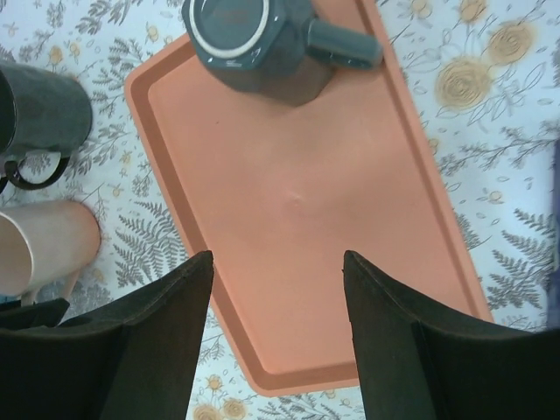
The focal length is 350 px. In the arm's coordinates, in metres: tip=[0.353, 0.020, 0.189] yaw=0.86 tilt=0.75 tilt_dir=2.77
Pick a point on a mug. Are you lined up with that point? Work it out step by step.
Mug: pixel (271, 48)
Spot straight below the gripper: (333, 204)
Offset right in the image ≈ -0.019 m
Offset up in the image ≈ 0.100 m
Image right, in the arm's axes = (cos(yaw), sin(yaw)) = (cos(0.86), sin(0.86)) = (0.652, 0.758)
Image up, in the arm's axes = (-sin(yaw), cos(yaw)) = (-0.758, 0.652)
Move = offset right * image right + offset up * image up = -0.019 * (0.652, 0.758) + 0.100 * (-0.758, 0.652) = (-0.088, 0.051) m
Goal = tip + move = (0.353, 0.020) + (-0.088, 0.051) = (0.265, 0.071) m
Length of the move = sqrt((-0.088)^2 + 0.051^2) = 0.102 m
Lined up (within 0.02 m)? 0.102 >= 0.02, so no
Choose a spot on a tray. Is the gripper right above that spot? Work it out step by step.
Tray: pixel (276, 187)
Spot straight below the gripper: (333, 204)
Offset right in the image ≈ -0.052 m
Offset up in the image ≈ 0.013 m
Image right, in the arm's axes = (cos(yaw), sin(yaw)) = (cos(0.86), sin(0.86)) = (0.652, 0.758)
Image up, in the arm's axes = (-sin(yaw), cos(yaw)) = (-0.758, 0.652)
Move = offset right * image right + offset up * image up = -0.052 * (0.652, 0.758) + 0.013 * (-0.758, 0.652) = (-0.044, -0.031) m
Goal = tip + move = (0.353, 0.020) + (-0.044, -0.031) = (0.309, -0.011) m
Length of the move = sqrt((-0.044)^2 + (-0.031)^2) = 0.054 m
Lined up (within 0.02 m)? 0.054 >= 0.02, so no
